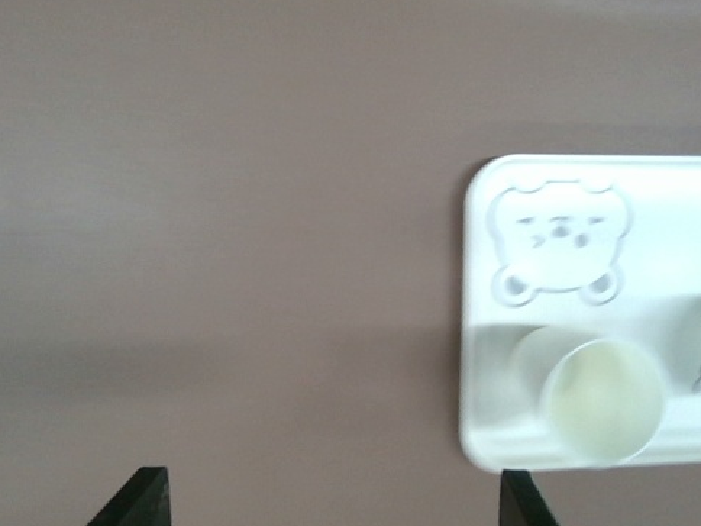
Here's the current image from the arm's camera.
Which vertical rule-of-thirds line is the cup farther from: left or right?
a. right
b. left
b
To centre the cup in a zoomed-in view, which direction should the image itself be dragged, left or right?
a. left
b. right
a
